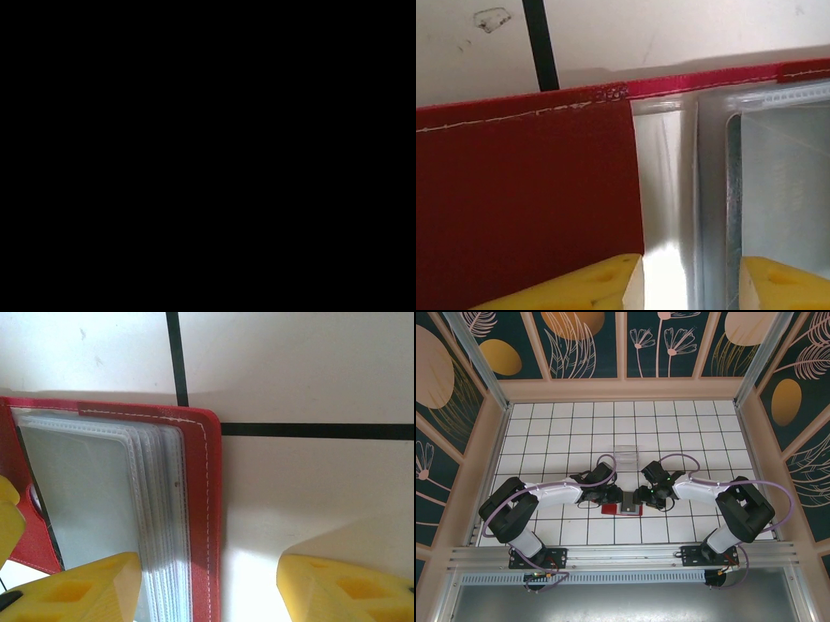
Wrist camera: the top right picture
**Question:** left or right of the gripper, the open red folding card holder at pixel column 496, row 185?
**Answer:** Left.

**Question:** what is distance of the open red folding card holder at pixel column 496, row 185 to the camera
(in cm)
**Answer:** 7.2cm.

